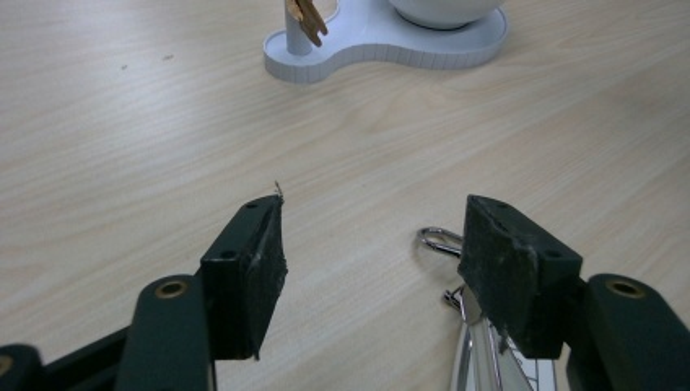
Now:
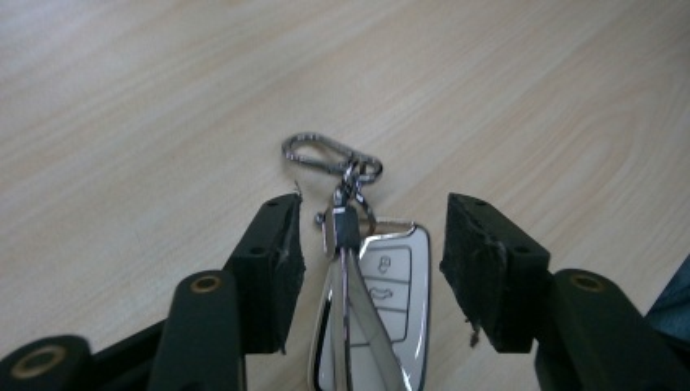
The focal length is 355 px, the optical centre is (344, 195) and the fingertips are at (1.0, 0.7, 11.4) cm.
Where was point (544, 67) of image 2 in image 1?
[623, 194]
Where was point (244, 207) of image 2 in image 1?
[385, 279]
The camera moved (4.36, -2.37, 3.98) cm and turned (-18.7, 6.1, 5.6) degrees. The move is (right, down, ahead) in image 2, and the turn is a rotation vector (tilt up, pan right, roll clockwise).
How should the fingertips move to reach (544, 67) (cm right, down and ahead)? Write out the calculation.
Same point in image 1: (623, 194)
Lens distortion: small, but the point shifts too little to triangulate reliably
Estimated depth ≈ 19.5 cm
Right of the camera = (x - centre x) * depth / focal length = (544 - 344) * 19.5 / 355 = 11.0 cm
Down from the camera = (y - centre y) * depth / focal length = (67 - 195) * 19.5 / 355 = -7.0 cm
From the fingertips = (right, down, depth) - fingertips = (11.0, -7.0, 19.5) - (1.0, 0.7, 11.4) = (10.0, -7.7, 8.1) cm
Would the fingertips close on that exact spot? no
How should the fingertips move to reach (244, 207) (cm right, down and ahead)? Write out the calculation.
Same point in image 1: (385, 279)
Lens distortion: small
With the camera's turn undone = (385, 279) rotated by (18.7, -6.1, -5.6) degrees = (348, 159)
Shift in x = 348 - 244 = 104 px
Pixels from centre = 348 - 344 = 4 px
Depth = (focal length * move right - pixels from centre * move ahead) / shift = (355 * 4.36 - 4 * 3.98) / 104 = (1547.8 - 15.92) / 104 = 1531.88 / 104 = 14.7 cm
Right of the camera = (x - centre x) * depth / focal length = (244 - 344) * 14.7 / 355 = -4.1 cm
Down from the camera = (y - centre y) * depth / focal length = (207 - 195) * 14.7 / 355 = 0.5 cm
From the fingertips = (right, down, depth) - fingertips = (-4.1, 0.5, 14.7) - (1.0, 0.7, 11.4) = (-5.1, -0.2, 3.3) cm
Would the fingertips close on that exact spot? no
